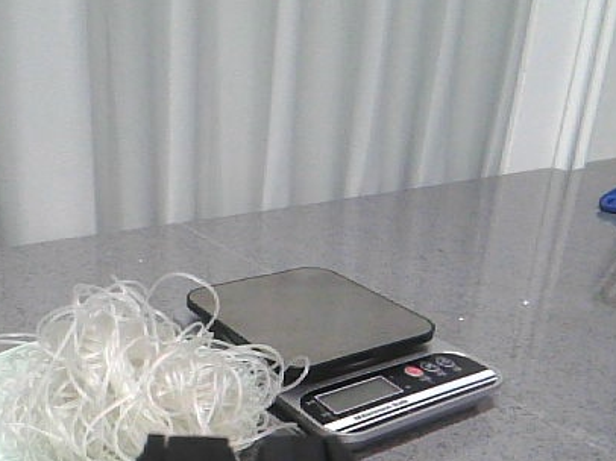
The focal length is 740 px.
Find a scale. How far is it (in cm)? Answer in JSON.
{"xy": [380, 378], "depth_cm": 47.0}
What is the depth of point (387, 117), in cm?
100.1
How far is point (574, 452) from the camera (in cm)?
44.3
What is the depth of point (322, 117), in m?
0.944
